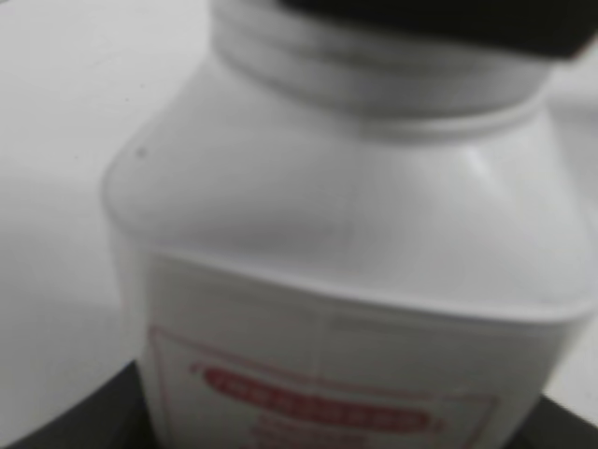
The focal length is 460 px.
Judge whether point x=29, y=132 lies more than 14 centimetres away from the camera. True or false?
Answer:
True.
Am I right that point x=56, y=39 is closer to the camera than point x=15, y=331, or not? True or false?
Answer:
False.
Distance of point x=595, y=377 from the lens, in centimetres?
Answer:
13.7 centimetres.
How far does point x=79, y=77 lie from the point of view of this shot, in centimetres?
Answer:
27.1 centimetres.
